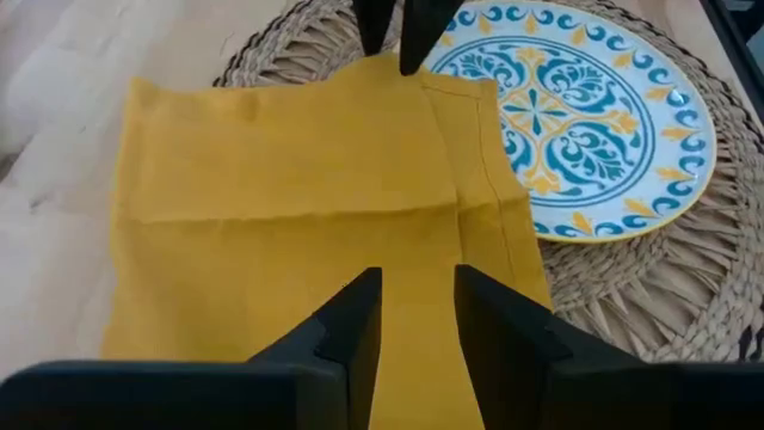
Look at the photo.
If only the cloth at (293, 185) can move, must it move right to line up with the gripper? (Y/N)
Y

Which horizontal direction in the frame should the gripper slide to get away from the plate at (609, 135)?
left

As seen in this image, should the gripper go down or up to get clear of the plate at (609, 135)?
down

